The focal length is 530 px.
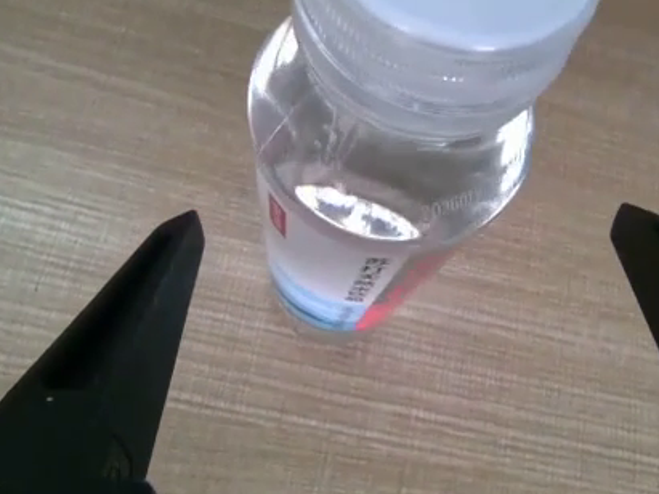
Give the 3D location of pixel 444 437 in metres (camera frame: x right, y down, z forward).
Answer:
(0.056, 0.092, 0.247)

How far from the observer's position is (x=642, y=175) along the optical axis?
29.7cm

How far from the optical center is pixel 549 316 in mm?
269

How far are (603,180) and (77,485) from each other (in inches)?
12.03

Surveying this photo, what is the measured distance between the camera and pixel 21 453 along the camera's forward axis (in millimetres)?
68

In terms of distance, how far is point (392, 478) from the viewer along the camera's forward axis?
0.240 m

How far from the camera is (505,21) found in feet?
0.202

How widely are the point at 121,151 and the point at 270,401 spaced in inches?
5.81

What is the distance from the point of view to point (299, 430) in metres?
0.243

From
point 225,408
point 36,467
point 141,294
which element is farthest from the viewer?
point 225,408

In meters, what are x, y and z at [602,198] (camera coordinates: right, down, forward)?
(0.158, -0.028, 0.290)

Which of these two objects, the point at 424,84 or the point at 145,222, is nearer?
the point at 424,84

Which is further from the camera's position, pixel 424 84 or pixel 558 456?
pixel 558 456

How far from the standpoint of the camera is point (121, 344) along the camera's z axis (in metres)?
0.084

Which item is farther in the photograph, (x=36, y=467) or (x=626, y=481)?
(x=626, y=481)

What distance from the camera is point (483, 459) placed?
0.807 feet

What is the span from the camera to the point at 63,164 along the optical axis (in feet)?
0.884

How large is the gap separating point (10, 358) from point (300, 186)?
8.14 inches

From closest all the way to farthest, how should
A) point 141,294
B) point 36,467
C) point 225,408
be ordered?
point 36,467, point 141,294, point 225,408

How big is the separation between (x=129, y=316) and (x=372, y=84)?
55 mm

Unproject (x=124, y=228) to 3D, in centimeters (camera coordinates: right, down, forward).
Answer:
(-10.0, -0.9, 26.3)

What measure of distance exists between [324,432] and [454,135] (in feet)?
0.635
